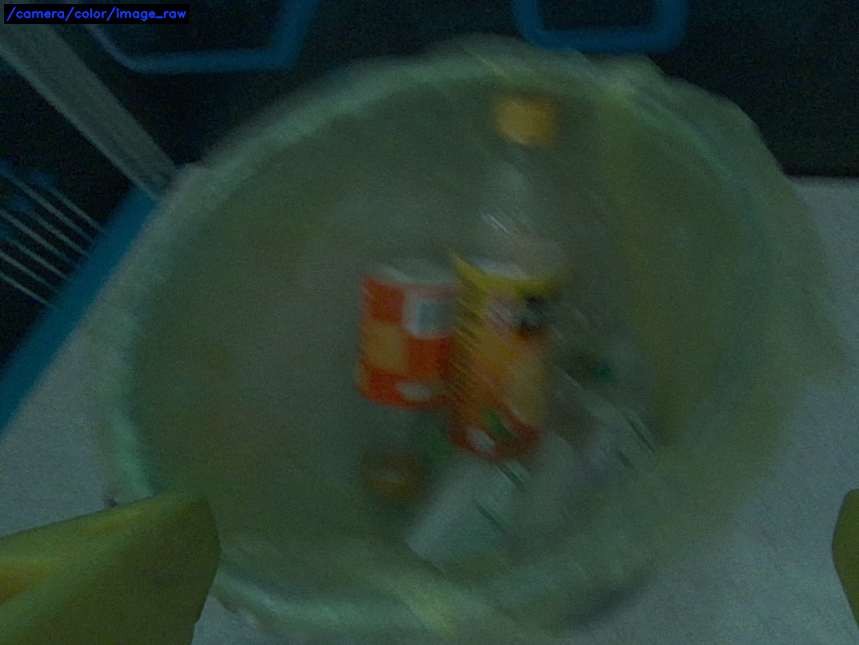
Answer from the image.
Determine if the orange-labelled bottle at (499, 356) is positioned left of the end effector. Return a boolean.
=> true
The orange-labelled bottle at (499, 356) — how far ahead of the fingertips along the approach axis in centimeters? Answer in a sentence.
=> Measured along the approach axis, the fingertips are short of the orange-labelled bottle at (499, 356) by 22.1 centimeters.
